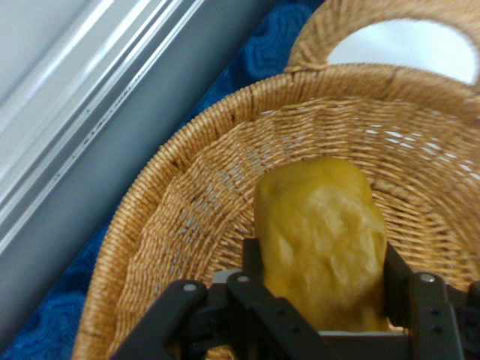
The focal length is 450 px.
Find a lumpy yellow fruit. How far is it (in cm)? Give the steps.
Pixel: (322, 232)
Edge pixels: (260, 246), (386, 244)
Apparent size = sqrt((386 - 260)**2 + (246 - 244)**2) = 126 px
Actual size ~ 4.3 cm
Depth = focal length * actual size / apparent size = 450 * 4.3 / 126 = 15.4 cm
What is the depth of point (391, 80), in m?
0.237
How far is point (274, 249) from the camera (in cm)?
15.6
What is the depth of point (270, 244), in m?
0.157
